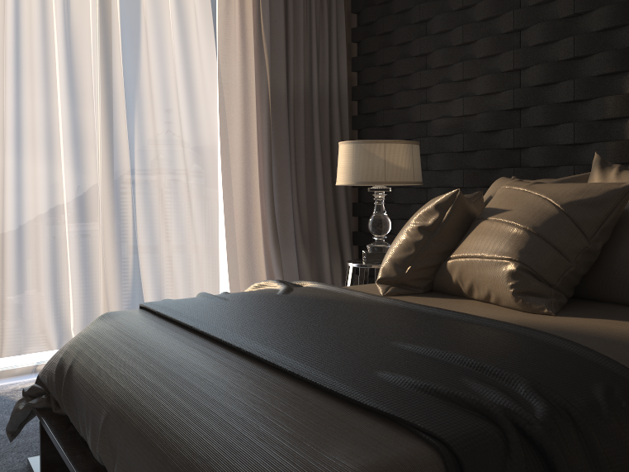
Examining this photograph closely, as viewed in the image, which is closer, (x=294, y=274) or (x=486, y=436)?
(x=486, y=436)

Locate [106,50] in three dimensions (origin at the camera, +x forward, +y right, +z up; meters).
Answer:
(4.10, -1.13, 1.03)

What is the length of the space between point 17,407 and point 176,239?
6.24 feet

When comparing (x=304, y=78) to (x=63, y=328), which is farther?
(x=304, y=78)

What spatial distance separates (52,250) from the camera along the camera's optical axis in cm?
397

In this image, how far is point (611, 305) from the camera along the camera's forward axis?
2212 millimetres

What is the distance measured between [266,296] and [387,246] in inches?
56.5

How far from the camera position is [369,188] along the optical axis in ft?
12.6

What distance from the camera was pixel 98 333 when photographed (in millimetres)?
2403

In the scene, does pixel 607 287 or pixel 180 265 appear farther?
pixel 180 265

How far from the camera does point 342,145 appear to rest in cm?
377

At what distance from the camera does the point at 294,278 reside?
4.76 metres

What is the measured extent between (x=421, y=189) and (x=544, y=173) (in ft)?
3.36

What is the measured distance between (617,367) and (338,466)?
2.29 ft

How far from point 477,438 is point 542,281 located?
1050mm

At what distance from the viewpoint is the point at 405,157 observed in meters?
3.66

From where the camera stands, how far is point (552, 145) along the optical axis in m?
3.36

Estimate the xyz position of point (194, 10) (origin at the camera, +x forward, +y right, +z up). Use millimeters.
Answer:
(4372, -710, 1345)

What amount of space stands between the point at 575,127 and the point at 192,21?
236 centimetres

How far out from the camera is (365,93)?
4863mm

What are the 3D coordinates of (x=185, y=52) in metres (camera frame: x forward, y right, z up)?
(4.39, -0.76, 1.09)

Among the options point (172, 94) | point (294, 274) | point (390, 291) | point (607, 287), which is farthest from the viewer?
point (294, 274)

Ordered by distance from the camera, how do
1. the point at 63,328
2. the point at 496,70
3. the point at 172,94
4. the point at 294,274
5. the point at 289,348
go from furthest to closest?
the point at 294,274, the point at 172,94, the point at 63,328, the point at 496,70, the point at 289,348
